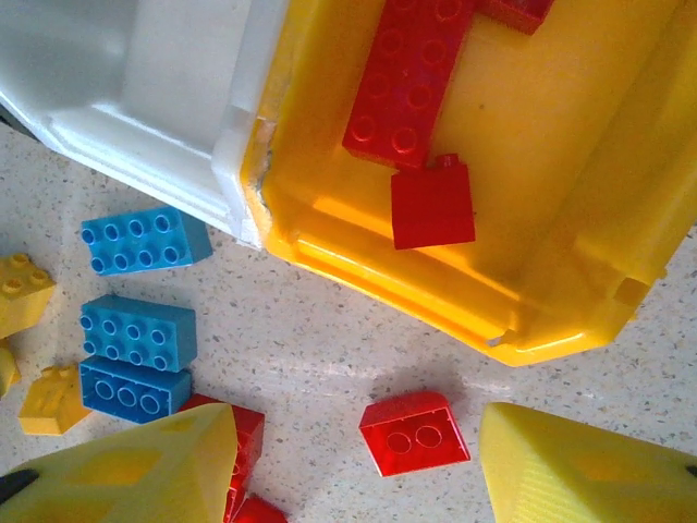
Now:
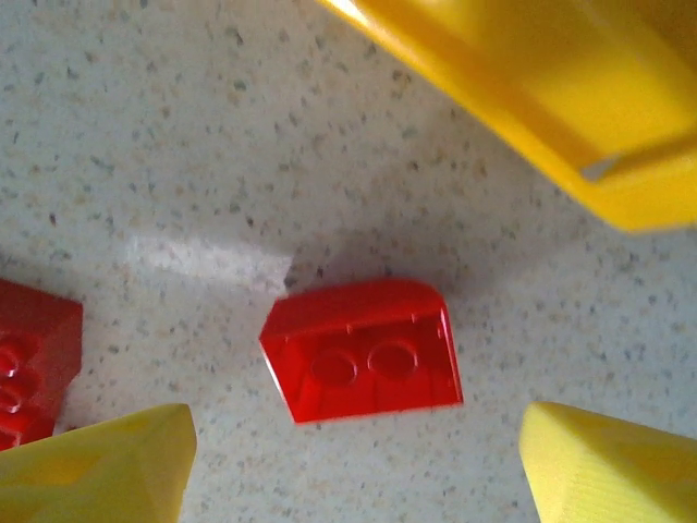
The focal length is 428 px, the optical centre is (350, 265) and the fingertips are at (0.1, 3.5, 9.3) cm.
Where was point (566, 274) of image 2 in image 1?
[523, 382]
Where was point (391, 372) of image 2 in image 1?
[428, 443]
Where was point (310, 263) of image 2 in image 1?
[383, 385]
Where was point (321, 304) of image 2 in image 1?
[389, 406]
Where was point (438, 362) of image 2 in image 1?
[451, 435]
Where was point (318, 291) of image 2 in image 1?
[388, 399]
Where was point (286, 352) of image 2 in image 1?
[373, 434]
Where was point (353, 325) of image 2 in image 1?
[405, 417]
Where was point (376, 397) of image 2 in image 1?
[422, 458]
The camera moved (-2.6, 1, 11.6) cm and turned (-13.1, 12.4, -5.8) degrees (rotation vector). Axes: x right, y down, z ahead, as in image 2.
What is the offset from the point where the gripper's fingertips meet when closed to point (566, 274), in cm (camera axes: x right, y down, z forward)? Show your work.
In image 1: (523, 382)
Lens distortion: small
Without the rotation = (523, 382) rotated by (13.1, -12.4, 5.8) degrees = (411, 288)
Disparity in x = 411 − 566 = -155 px
Pixels from centre = 411 − 350 = 61 px
Depth = (focal length × move right − pixels from centre × move ahead) / disparity = (428 × (-2.6) − 61 × 11.6) / (-155) = (-1112.8 − 707.6) / (-155) = -1820.4 / (-155) = 11.7 cm
Right of the camera = (x − centre x) × depth / focal length = (566 − 350) × 11.7 / 428 = 5.9 cm
Down from the camera = (y − centre y) × depth / focal length = (274 − 265) × 11.7 / 428 = 0.2 cm
From the fingertips = (right, down, depth) − fingertips = (5.9, 0.2, 11.7) − (0.1, 3.5, 9.3) = (5.8, -3.3, 2.4) cm
Is that point where the fingertips would close? no
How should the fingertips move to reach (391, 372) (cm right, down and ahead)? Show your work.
In image 1: (428, 443)
Lens distortion: small
Without the rotation = (428, 443) rotated by (13.1, -12.4, 5.8) degrees = (320, 337)
Disparity in x = 320 − 391 = -71 px
Pixels from centre = 320 − 350 = -30 px
Depth = (focal length × move right − pixels from centre × move ahead) / disparity = (428 × (-2.6) − (-30) × 11.6) / (-71) = (-1112.8 − (-348)) / (-71) = -764.8 / (-71) = 10.8 cm
Right of the camera = (x − centre x) × depth / focal length = (391 − 350) × 10.8 / 428 = 1.0 cm
Down from the camera = (y − centre y) × depth / focal length = (372 − 265) × 10.8 / 428 = 2.7 cm
From the fingertips = (right, down, depth) − fingertips = (1.0, 2.7, 10.8) − (0.1, 3.5, 9.3) = (0.9, -0.8, 1.5) cm
Is that point where the fingertips would close? no
